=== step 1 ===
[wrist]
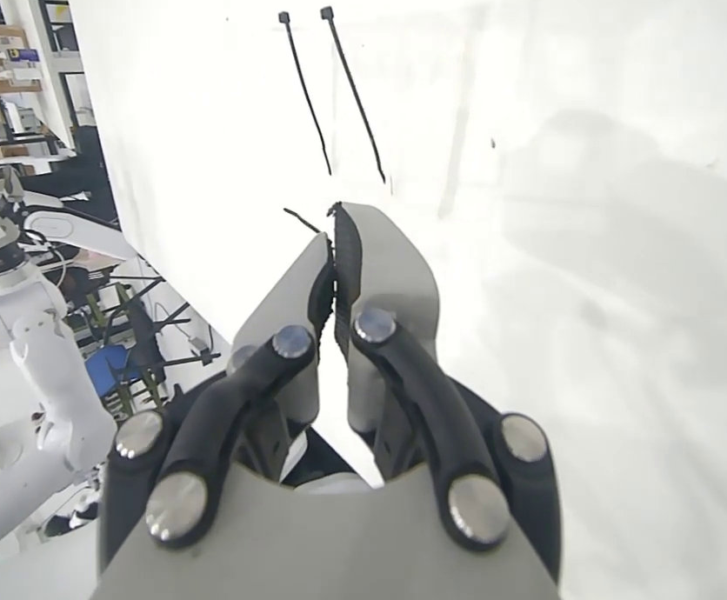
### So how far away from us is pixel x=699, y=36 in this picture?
110 mm.

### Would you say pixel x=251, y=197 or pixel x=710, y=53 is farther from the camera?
Pixel x=251, y=197.

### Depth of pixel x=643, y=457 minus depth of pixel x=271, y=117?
-94 mm.

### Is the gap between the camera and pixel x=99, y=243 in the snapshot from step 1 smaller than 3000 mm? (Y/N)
Y.

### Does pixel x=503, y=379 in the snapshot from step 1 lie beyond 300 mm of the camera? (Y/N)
N.

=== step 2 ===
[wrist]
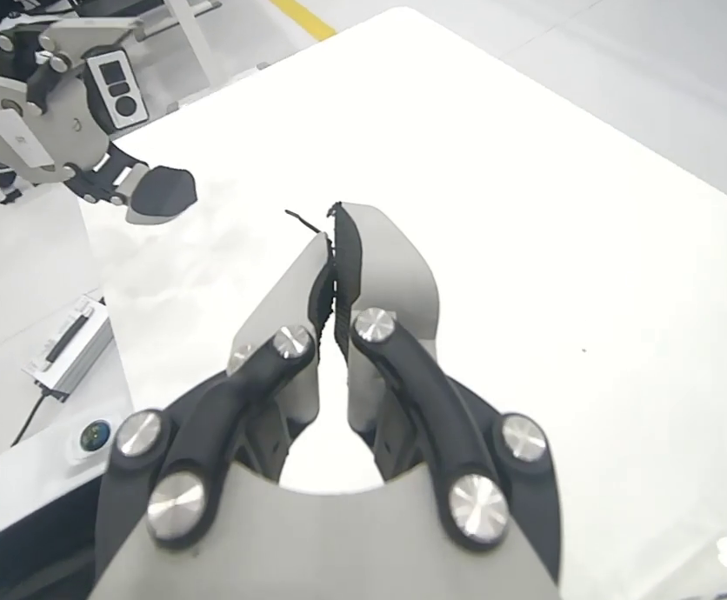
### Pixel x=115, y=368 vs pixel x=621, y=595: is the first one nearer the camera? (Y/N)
N.

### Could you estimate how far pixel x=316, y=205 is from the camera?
433 mm.

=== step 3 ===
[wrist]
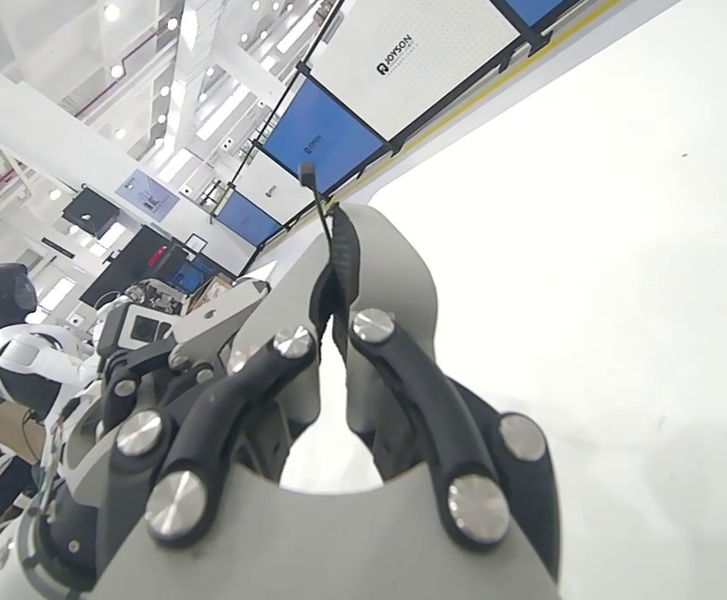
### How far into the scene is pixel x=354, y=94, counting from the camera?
2892 mm.

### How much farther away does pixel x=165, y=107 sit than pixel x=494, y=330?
6031 mm.

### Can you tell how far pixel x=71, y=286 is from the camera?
5608 mm.

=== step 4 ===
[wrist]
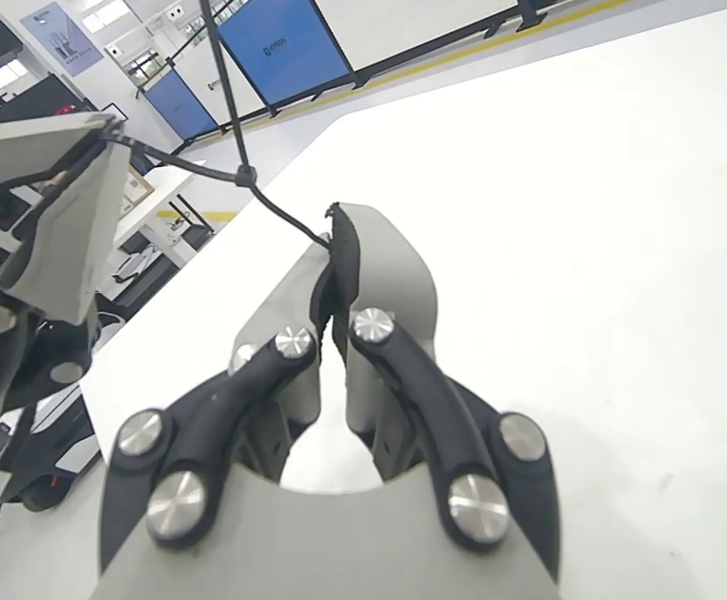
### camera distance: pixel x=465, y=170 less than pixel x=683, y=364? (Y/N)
N.

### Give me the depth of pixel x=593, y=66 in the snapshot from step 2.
1285 mm.

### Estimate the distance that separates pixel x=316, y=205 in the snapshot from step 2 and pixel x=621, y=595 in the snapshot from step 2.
390 mm.

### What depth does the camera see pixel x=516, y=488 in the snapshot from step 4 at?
71 mm.

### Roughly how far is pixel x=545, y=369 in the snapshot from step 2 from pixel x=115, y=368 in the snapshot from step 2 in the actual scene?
1116 mm.

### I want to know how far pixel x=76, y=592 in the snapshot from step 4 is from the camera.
1182 mm.

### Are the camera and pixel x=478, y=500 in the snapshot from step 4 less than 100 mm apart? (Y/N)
Y.

